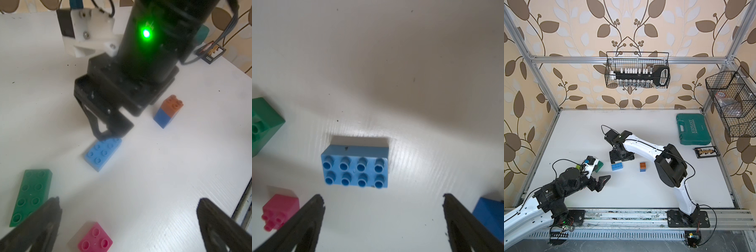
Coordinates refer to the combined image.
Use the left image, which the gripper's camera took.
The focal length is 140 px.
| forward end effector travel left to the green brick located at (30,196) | 6 cm |
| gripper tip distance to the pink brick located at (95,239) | 12 cm |
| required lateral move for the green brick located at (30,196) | Left |
